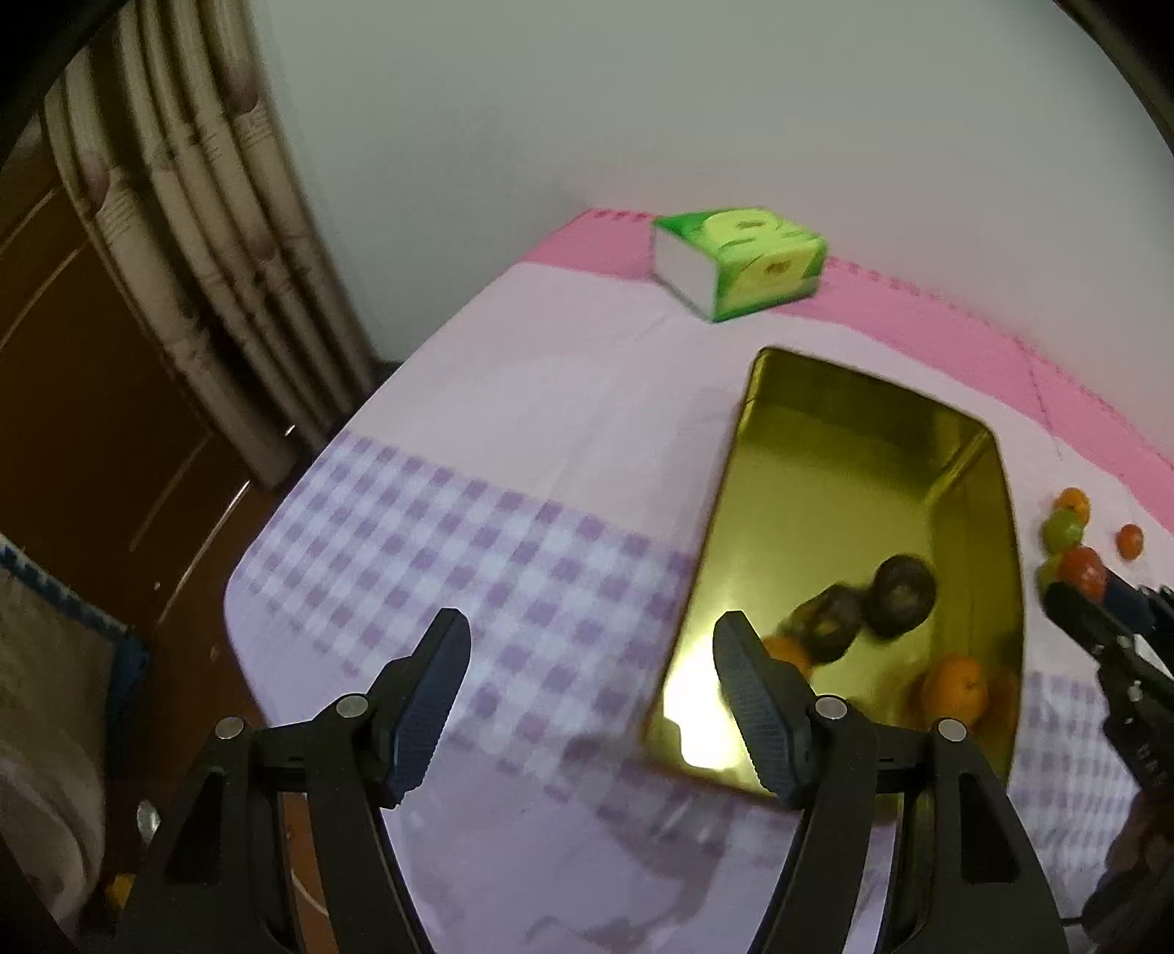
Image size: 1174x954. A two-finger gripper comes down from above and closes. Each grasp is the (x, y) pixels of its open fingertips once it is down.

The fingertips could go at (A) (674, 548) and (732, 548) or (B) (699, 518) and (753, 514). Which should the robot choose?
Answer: A

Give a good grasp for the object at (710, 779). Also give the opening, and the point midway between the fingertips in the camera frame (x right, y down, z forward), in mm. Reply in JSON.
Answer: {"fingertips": [[666, 568], [726, 573]], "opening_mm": 29, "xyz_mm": [51, 35, 205]}

